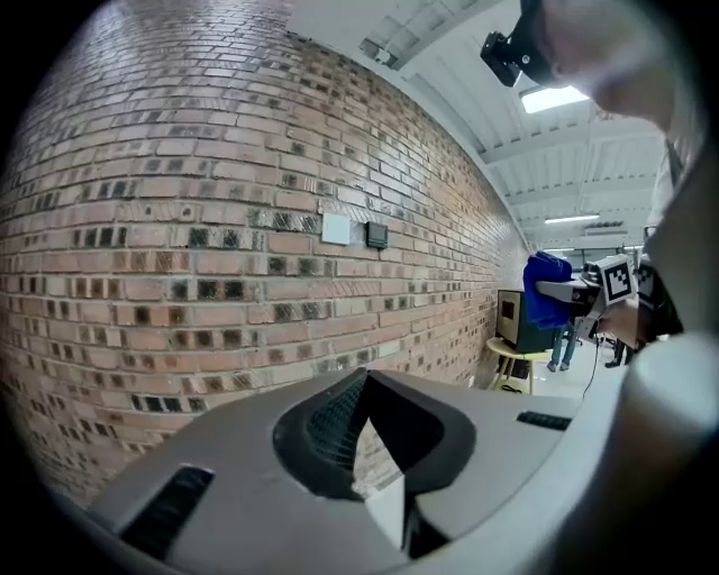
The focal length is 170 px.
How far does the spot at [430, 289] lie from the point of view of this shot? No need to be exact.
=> 794 mm.
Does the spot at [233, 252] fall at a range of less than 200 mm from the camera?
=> No.
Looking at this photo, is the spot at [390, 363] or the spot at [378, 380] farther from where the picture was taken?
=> The spot at [390, 363].
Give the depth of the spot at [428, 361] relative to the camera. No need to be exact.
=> 823 mm.
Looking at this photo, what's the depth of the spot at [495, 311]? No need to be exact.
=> 1588 mm.
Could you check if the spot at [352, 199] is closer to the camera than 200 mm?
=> No.
